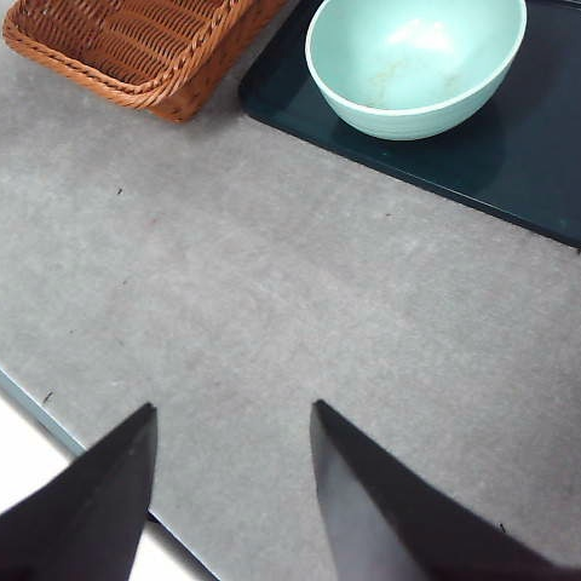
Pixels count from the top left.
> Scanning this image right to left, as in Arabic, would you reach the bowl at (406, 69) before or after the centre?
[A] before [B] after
A
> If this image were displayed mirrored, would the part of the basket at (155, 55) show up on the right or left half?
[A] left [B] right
B
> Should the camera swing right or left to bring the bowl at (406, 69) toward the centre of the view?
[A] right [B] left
A
